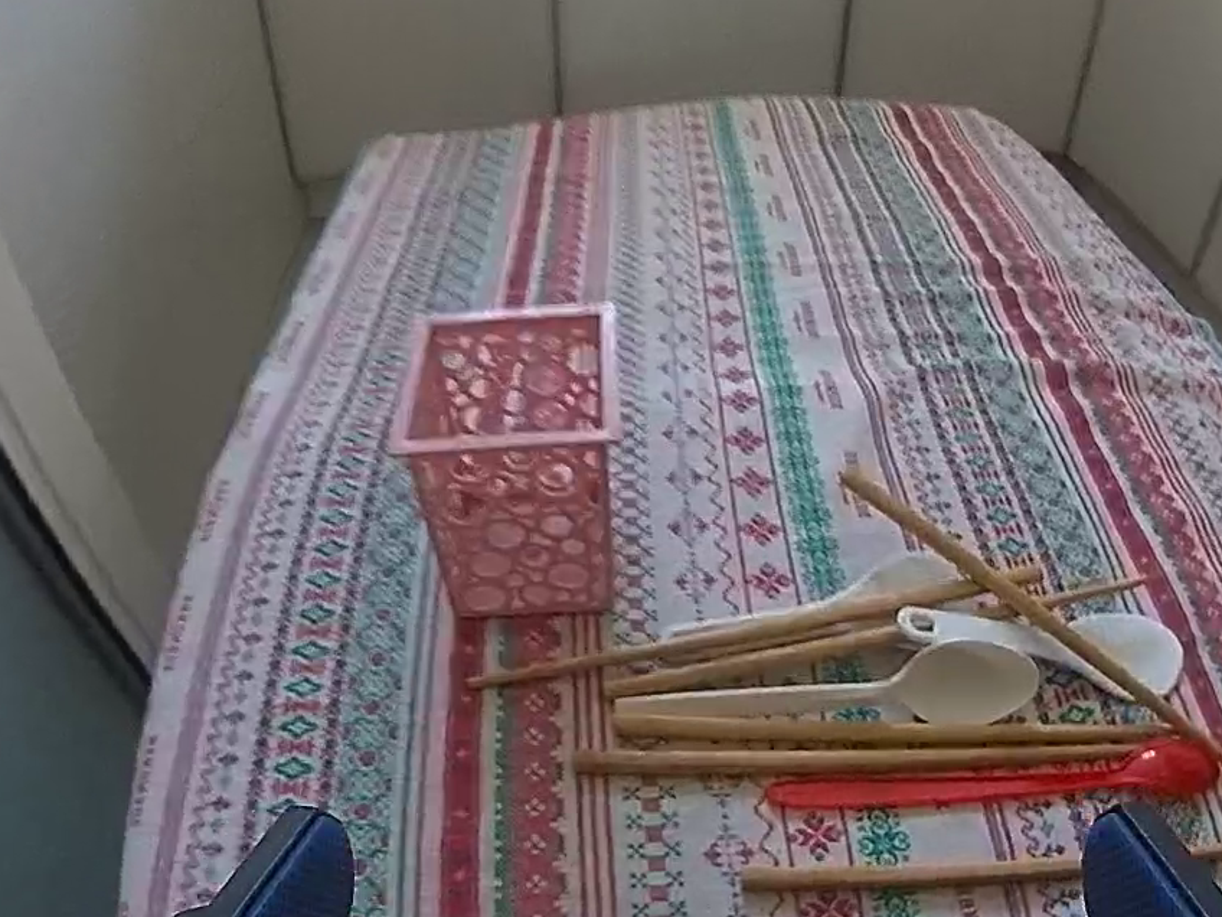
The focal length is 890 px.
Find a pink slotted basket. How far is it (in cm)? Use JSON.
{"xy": [519, 516], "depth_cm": 31.6}
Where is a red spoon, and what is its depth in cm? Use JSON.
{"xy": [1176, 770], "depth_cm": 32.2}
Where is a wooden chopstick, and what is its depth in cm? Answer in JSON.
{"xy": [872, 490], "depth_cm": 37.2}
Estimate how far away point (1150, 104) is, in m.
1.042
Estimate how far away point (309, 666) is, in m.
0.337
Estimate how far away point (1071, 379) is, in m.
0.483
